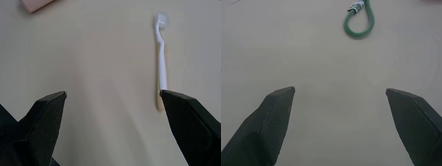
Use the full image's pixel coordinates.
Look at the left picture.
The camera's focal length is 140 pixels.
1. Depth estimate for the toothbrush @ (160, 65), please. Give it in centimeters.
20.2 cm
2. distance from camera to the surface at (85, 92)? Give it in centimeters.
19.7 cm
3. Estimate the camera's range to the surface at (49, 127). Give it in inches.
2.8 in
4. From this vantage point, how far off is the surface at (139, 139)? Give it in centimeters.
16.2 cm
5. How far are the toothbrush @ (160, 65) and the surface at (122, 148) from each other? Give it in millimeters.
127 mm
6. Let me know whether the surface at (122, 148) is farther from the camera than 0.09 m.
yes
